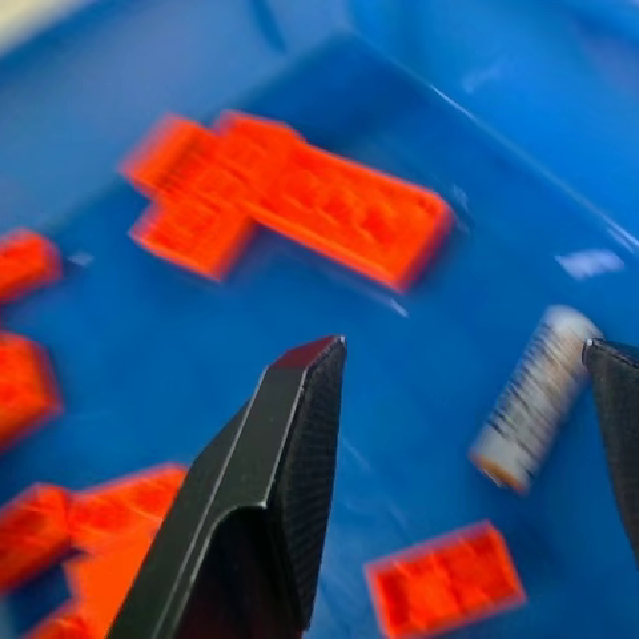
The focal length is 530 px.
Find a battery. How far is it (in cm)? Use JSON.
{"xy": [515, 439], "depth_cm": 13.5}
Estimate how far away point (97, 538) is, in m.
0.140
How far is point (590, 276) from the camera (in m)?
0.163
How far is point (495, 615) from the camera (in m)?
0.122
